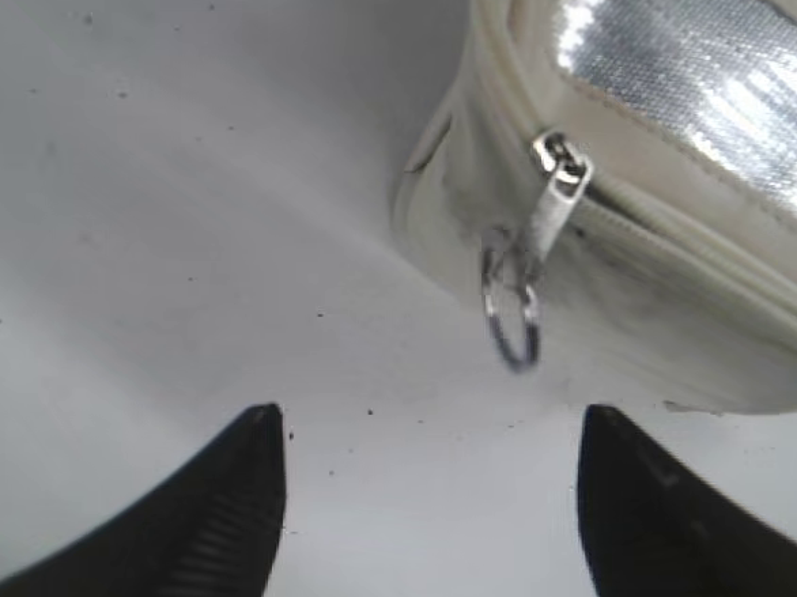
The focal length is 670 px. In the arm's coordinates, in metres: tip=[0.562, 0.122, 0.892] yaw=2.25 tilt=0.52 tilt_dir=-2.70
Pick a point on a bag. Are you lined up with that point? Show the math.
Bag: pixel (631, 159)
Spot straight below the gripper: (379, 406)
Gap right in the picture: about 0.034 m
Gap up in the picture: about 0.052 m
Picture right, in the arm's axes = (cos(yaw), sin(yaw)) = (cos(2.25), sin(2.25)) = (-0.628, 0.778)
Picture up, in the arm's axes = (-sin(yaw), cos(yaw)) = (-0.778, -0.628)
Move = gap right * picture right + gap up * picture up = 0.034 * (-0.628, 0.778) + 0.052 * (-0.778, -0.628) = (-0.062, -0.006) m
Goal = tip + move = (0.562, 0.122) + (-0.062, -0.006) = (0.500, 0.116) m
Distance to move = sqrt((-0.062)^2 + (-0.006)^2) = 0.062 m
Lined up (within 0.02 m)? 0.062 >= 0.02, so no
